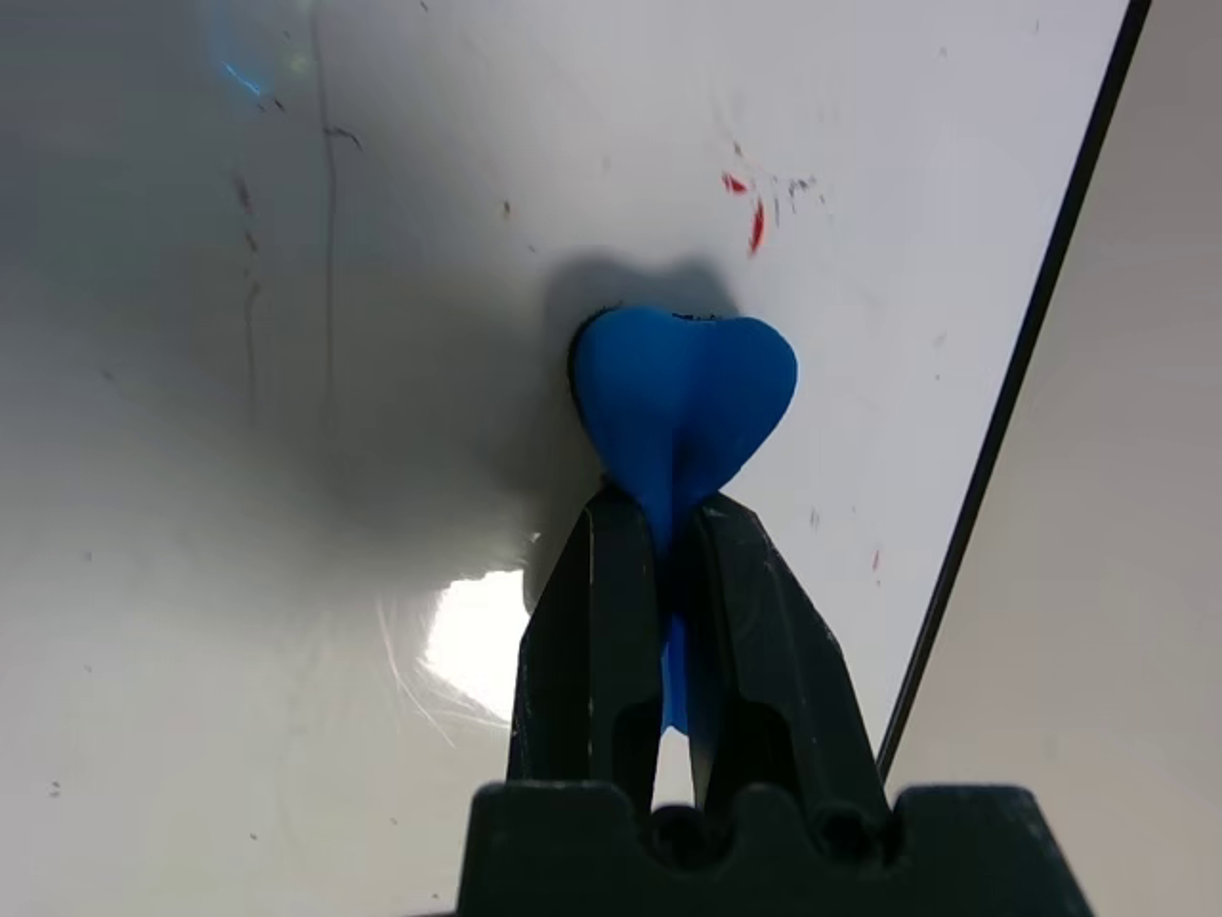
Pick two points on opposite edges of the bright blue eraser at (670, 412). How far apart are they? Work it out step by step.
Real span: about 3.4 cm
Edge pixels: (575, 338), (740, 467)
Apparent span = sqrt((740 - 575)^2 + (467 - 338)^2) = 209 px
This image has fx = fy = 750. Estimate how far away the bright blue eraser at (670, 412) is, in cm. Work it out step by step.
Distance = focal length * real span / apparent span = 750 * 3.4 / 209 = 12.2 cm
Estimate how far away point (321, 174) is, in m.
0.105
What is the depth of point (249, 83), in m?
0.098
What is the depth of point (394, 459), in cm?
12.2
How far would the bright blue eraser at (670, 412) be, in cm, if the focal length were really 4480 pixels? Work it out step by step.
Distance = focal length * real span / apparent span = 4480 * 3.4 / 209 = 72.9 cm
